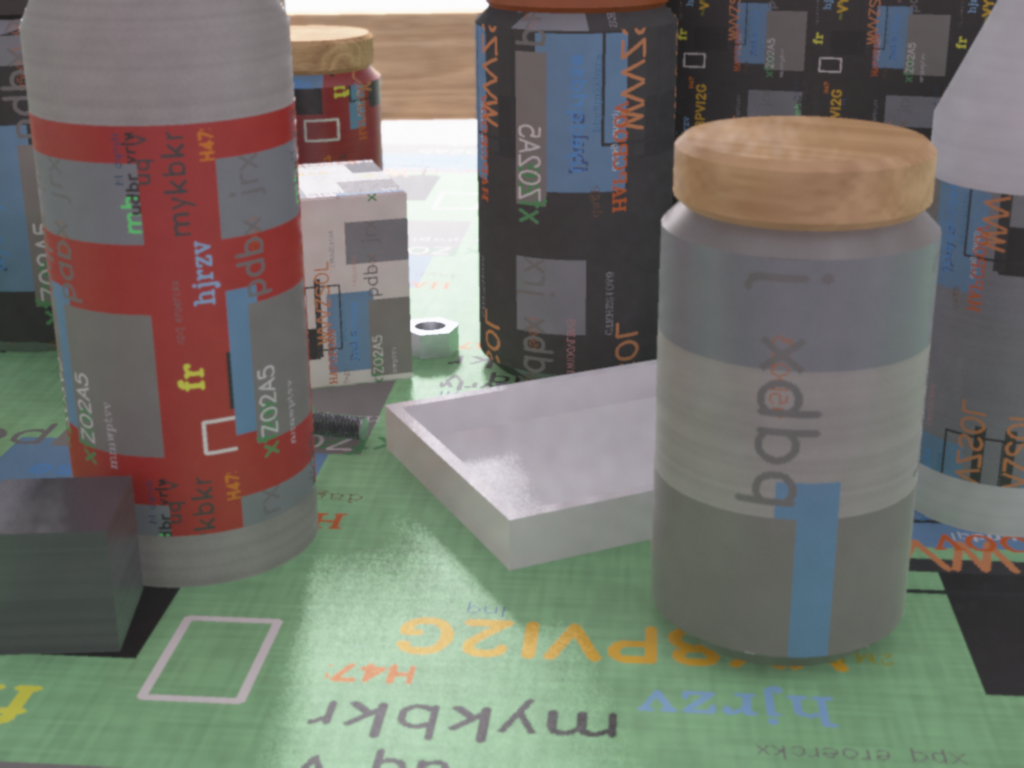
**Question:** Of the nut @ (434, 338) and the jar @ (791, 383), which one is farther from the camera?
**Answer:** the nut

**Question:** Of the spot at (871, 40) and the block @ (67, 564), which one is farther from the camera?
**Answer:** the spot at (871, 40)

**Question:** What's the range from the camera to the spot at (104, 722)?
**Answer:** 0.328 meters

